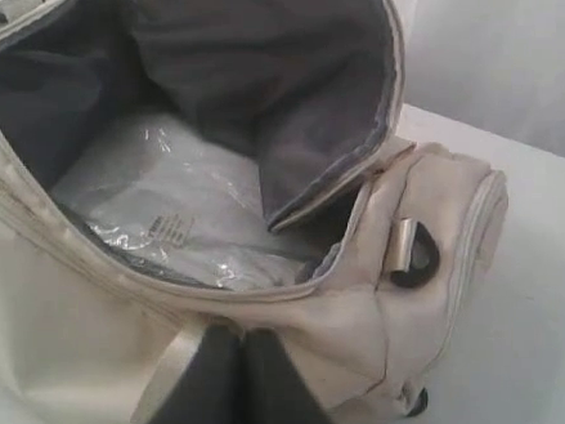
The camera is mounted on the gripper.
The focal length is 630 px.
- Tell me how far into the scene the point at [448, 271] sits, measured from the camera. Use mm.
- 403 millimetres.
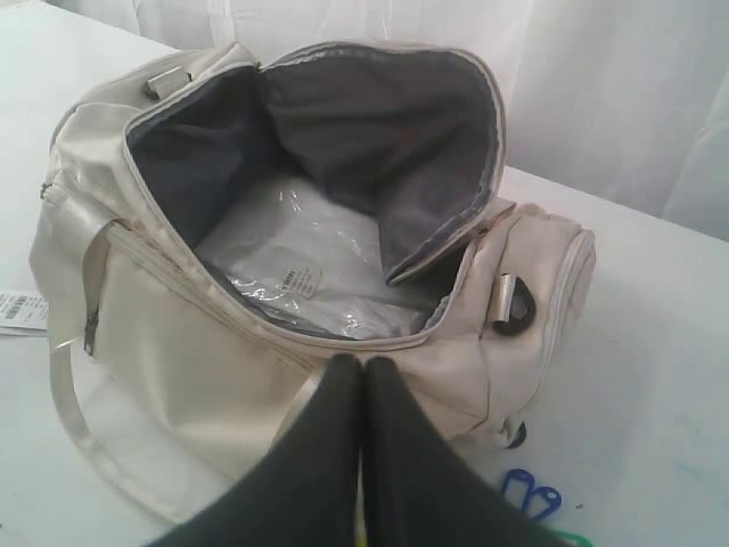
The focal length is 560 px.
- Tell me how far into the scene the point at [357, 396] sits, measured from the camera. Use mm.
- 97 millimetres.
